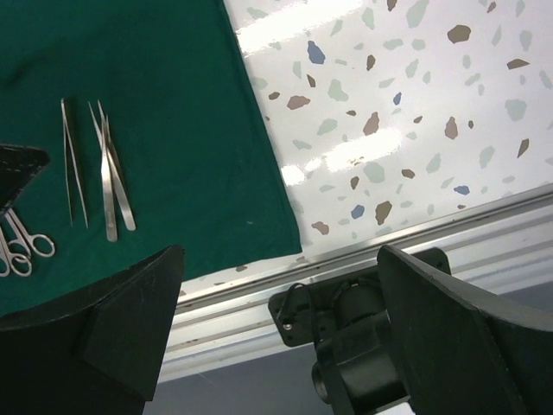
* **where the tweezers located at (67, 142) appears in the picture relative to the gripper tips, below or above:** above
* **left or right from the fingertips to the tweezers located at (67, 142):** left
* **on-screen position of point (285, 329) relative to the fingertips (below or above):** below
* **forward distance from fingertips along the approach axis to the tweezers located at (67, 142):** 182 millimeters
